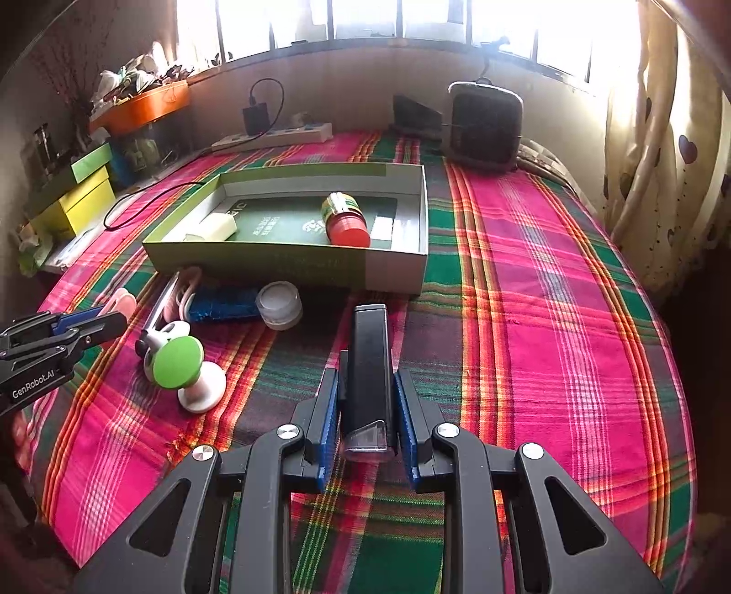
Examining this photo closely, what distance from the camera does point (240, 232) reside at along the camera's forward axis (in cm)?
24.5

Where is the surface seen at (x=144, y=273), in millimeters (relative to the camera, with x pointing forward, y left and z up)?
(218, 220, 34)

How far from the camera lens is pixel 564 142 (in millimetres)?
407

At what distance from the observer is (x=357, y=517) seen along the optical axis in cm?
10.0

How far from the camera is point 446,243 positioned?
0.739 ft

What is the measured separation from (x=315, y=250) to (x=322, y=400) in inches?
4.11

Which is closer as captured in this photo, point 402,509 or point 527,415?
point 402,509

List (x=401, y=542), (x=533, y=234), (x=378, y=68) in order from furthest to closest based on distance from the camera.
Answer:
1. (x=378, y=68)
2. (x=533, y=234)
3. (x=401, y=542)

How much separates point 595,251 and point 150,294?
0.45 meters

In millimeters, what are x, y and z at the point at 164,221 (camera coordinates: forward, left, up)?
(213, 191, 83)

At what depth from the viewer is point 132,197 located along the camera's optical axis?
1.285 feet

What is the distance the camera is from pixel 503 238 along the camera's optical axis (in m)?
0.23

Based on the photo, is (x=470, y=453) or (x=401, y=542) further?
(x=401, y=542)

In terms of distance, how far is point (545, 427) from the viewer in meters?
0.12

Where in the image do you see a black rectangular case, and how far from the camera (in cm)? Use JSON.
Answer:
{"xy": [369, 366], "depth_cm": 10.8}

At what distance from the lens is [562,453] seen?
0.355 ft

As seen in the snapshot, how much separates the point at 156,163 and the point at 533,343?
77.0cm

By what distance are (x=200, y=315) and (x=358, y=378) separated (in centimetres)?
12.5
